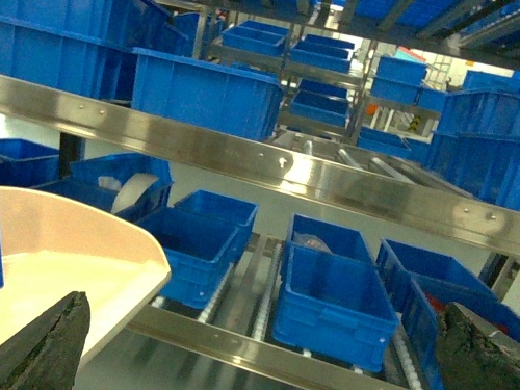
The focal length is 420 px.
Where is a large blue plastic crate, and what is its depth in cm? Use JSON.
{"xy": [234, 101], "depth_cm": 98.4}
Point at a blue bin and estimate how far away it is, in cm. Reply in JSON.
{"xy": [336, 313], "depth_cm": 114.8}
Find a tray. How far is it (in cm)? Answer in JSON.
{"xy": [63, 247], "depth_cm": 35.4}
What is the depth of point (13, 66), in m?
1.10
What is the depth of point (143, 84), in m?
1.02
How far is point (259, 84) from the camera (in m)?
0.96
